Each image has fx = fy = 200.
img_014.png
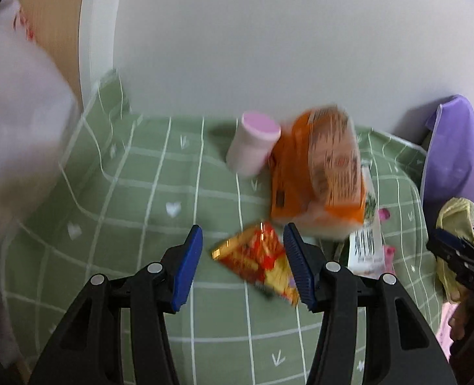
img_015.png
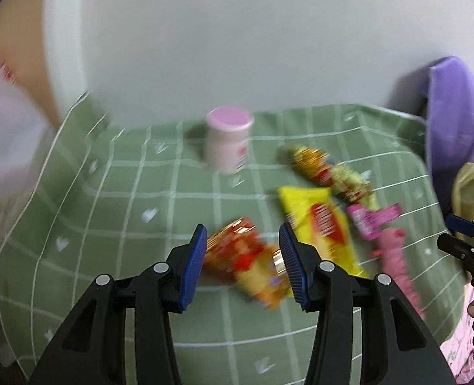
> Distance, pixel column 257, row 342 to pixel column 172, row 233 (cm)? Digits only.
12.3
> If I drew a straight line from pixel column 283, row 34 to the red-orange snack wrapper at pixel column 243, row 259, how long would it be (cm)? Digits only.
24.5
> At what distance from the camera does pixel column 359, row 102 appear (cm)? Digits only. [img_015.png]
25.6
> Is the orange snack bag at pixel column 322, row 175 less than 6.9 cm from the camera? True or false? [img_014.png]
false
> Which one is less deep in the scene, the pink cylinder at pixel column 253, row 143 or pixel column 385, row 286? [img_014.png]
pixel column 385, row 286
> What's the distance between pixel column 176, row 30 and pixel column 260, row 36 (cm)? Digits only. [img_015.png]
9.7
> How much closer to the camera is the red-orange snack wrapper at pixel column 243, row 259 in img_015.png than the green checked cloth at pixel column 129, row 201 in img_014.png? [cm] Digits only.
2.4
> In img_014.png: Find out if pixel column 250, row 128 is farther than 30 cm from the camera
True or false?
false
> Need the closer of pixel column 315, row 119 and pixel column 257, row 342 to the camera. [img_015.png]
pixel column 257, row 342
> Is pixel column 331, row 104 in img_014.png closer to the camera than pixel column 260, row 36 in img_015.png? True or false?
false
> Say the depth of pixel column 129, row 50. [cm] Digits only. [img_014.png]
17.5
